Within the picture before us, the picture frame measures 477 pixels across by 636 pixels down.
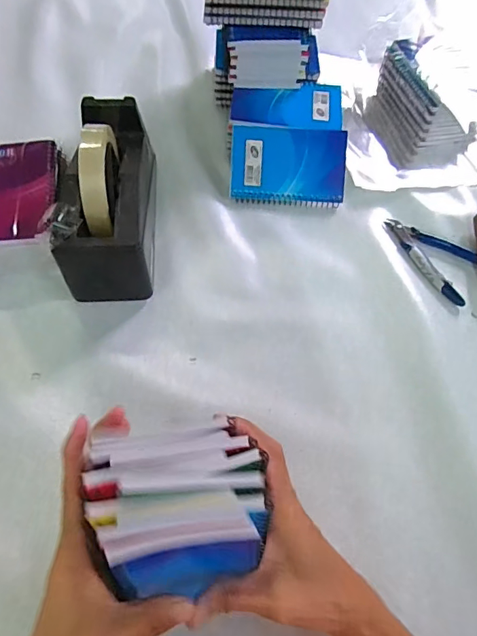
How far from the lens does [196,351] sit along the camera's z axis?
17.12 inches

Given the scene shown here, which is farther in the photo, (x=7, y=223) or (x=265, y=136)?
(x=265, y=136)

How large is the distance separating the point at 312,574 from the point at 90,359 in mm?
263

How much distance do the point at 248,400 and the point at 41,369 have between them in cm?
19.2

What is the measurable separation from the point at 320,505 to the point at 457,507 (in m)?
0.113

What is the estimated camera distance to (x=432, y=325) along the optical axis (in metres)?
0.459

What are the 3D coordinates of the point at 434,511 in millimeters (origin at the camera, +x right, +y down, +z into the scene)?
(161, 160, 373)

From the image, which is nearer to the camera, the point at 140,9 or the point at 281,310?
the point at 281,310

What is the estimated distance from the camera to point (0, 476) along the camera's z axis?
1.209 ft

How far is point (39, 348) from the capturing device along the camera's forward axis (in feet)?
1.395

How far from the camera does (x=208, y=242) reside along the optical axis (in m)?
0.496

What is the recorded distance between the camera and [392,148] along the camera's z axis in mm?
631

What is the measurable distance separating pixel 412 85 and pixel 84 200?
44.4 cm

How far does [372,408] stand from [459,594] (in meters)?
0.152

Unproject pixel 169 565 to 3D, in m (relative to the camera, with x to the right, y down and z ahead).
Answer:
(-0.042, 0.150, 0.274)

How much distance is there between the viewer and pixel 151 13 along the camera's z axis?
712 millimetres

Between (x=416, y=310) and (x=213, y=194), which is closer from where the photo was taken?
(x=416, y=310)

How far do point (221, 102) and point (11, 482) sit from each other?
509 mm

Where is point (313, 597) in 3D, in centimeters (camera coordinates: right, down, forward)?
(4.5, 16.7, 27.0)

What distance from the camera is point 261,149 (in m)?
0.520

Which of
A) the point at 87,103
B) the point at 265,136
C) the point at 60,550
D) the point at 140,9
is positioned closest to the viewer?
the point at 60,550

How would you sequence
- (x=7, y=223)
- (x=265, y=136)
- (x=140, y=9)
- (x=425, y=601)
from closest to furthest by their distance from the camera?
(x=425, y=601) → (x=7, y=223) → (x=265, y=136) → (x=140, y=9)

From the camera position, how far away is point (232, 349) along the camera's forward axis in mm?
437
